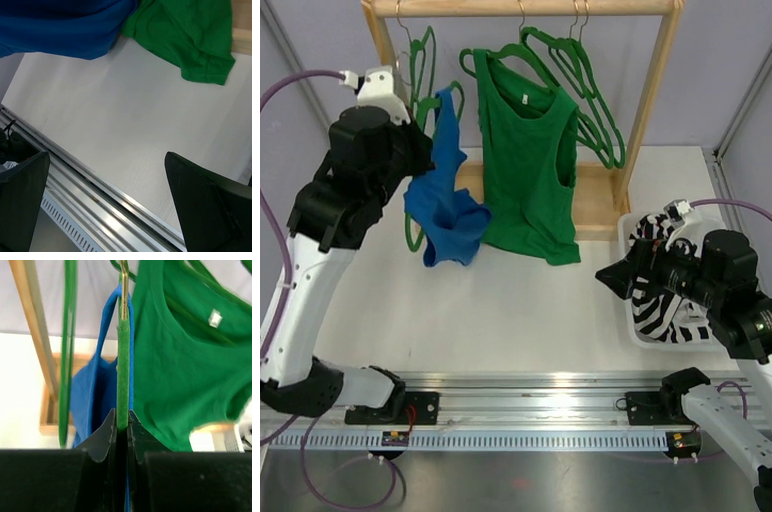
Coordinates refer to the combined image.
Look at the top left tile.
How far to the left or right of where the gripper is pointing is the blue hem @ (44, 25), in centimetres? Left by 11.2 cm
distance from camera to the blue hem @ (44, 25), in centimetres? About 36.1 cm
